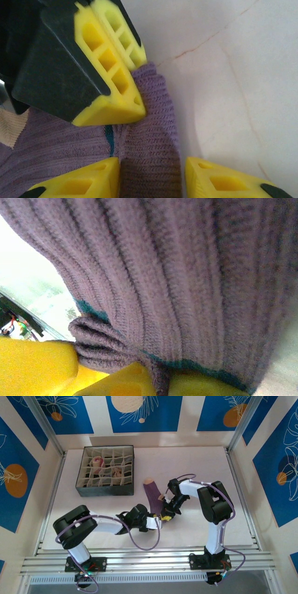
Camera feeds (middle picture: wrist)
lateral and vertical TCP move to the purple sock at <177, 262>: right by 0 cm, then up by 6 cm
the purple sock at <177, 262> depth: 5 cm
